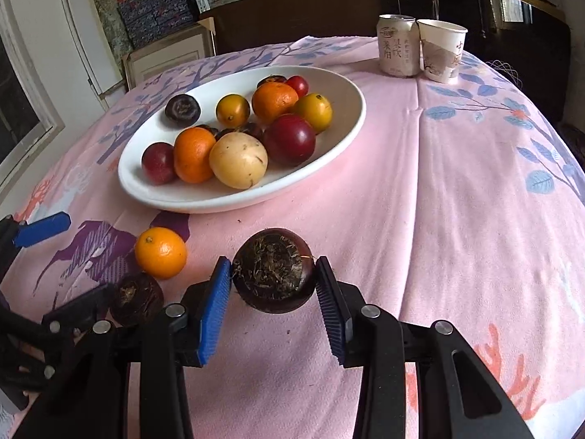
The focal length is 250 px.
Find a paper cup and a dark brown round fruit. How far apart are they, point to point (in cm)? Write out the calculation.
Paper cup: at (440, 51), depth ≈ 23.4 cm
Dark brown round fruit: at (272, 271), depth ≈ 10.3 cm
Difference across the image ≈ 31.1 cm
Depth difference = 23.4 − 10.3 = 13.1 cm
Total distance = √(difference across the image² + depth difference²) = √(31.1² + 13.1²) = 33.7 cm
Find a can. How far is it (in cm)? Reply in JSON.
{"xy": [398, 45], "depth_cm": 26.8}
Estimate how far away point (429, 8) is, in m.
0.630
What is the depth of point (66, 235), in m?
0.229
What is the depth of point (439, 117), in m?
0.214
